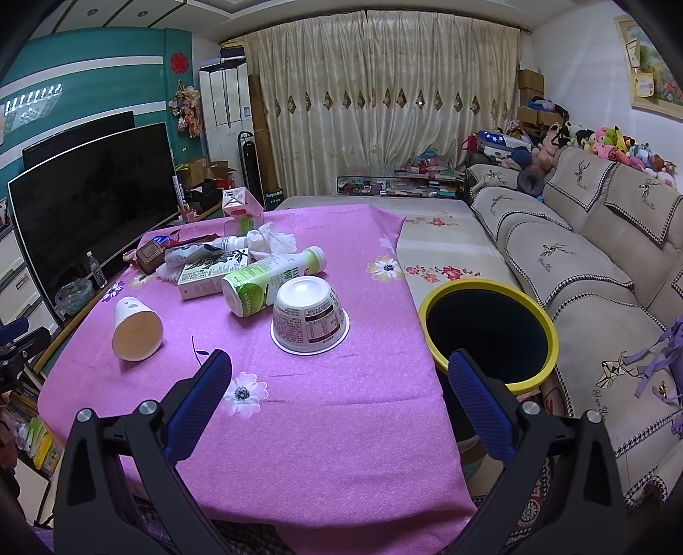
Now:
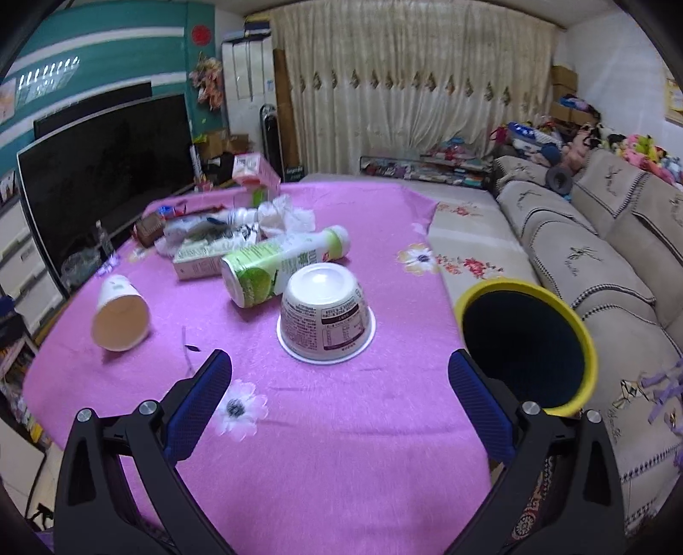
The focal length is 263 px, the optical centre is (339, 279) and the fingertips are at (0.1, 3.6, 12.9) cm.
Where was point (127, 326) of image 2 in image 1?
[142, 340]
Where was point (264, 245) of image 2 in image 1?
[256, 266]
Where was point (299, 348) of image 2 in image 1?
[290, 343]
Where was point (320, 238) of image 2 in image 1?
[301, 257]
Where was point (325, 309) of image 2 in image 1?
[307, 309]
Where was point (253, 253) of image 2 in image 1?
[248, 272]
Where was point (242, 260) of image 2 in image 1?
[239, 278]
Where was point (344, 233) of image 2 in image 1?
[320, 252]
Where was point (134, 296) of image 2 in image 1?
[148, 312]
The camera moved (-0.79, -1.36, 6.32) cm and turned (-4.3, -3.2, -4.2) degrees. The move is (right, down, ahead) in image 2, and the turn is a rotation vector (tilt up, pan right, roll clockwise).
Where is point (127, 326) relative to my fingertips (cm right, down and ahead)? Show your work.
Match in image 1: (142, 340)
Lens distortion: too large to triangulate
Estimated depth ≈ 21.2 cm
Right of the camera ≈ -23.0 cm
Down from the camera ≈ 5.1 cm
From the fingertips = (right, down, depth) − fingertips = (-23.0, 5.1, 21.2) − (0.1, 3.6, 12.9) = (-23.1, 1.5, 8.3) cm
Between the fingers? no
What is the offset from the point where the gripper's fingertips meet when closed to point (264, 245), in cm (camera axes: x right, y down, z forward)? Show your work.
Match in image 1: (256, 266)
Lens distortion: small
Corrected for the turn = (256, 266) rotated by (4.3, 3.2, 4.2) degrees = (273, 241)
Shift in x = 273 − 264 = 9 px, too small to triangulate
Estimated depth ≈ 26.1 cm
Right of the camera ≈ -7.7 cm
Down from the camera ≈ -3.5 cm
From the fingertips = (right, down, depth) − fingertips = (-7.7, -3.5, 26.1) − (0.1, 3.6, 12.9) = (-7.8, -7.1, 13.2) cm
Between the fingers? no
